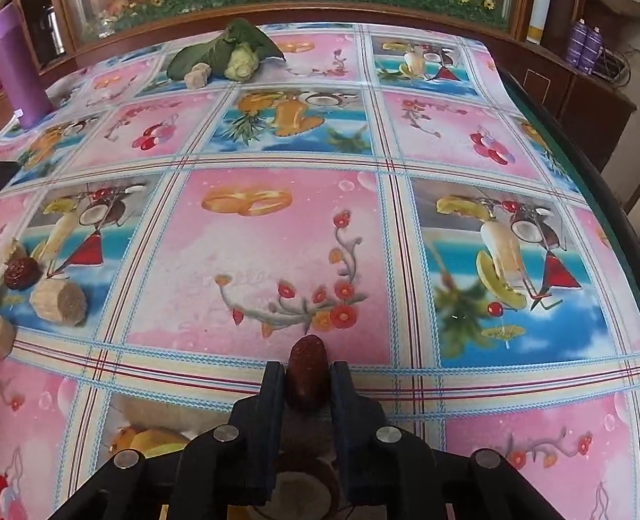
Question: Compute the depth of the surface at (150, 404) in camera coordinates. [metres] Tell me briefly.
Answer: Looks like 0.115 m.

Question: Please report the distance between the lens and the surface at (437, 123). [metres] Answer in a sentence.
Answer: It's 0.264 m away.

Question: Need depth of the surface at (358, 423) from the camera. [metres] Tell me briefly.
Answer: Approximately 0.083 m.

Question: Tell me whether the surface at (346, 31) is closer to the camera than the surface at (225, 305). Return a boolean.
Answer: False

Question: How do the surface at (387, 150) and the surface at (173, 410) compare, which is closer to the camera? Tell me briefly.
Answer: Should be the surface at (173, 410).

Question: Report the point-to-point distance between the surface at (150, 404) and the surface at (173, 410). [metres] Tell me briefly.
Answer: 0.012 m or so.

